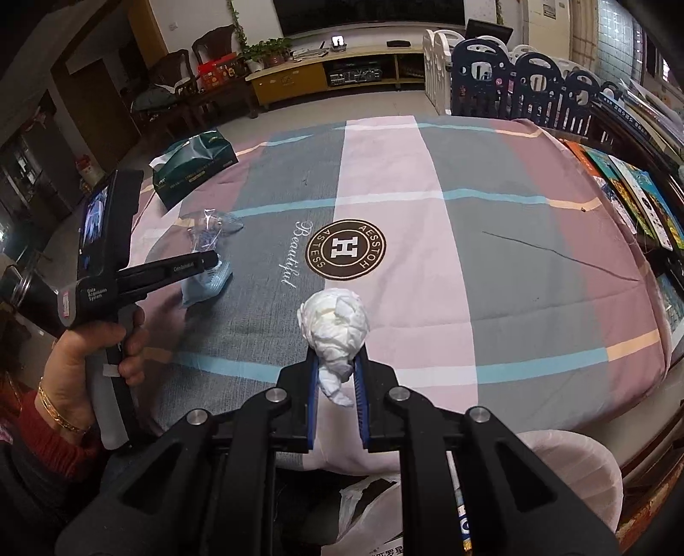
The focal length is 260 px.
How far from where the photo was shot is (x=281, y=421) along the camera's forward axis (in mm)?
70

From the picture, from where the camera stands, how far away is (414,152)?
346 millimetres

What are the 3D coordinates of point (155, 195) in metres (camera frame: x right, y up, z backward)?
(-0.397, 0.179, -0.450)

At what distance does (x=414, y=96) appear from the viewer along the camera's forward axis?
5.462ft

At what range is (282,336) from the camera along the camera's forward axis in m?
0.222

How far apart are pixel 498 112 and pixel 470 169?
52.59 inches

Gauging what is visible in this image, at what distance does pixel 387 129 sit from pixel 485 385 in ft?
1.356

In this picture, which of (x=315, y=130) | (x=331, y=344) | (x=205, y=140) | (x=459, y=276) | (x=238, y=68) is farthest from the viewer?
(x=238, y=68)

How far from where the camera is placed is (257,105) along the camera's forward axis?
191.1cm

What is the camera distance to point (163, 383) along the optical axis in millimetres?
208

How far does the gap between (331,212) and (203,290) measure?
0.548 feet

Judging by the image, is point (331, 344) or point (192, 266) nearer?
point (331, 344)

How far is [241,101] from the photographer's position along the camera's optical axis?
2.128 meters

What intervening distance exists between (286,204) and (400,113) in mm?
1618

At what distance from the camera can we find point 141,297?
148 mm

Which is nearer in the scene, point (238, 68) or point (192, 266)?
point (192, 266)

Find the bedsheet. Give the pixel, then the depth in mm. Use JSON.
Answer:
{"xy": [490, 274], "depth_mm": 218}

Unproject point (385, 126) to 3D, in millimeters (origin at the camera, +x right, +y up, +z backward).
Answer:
(83, 268, -409)
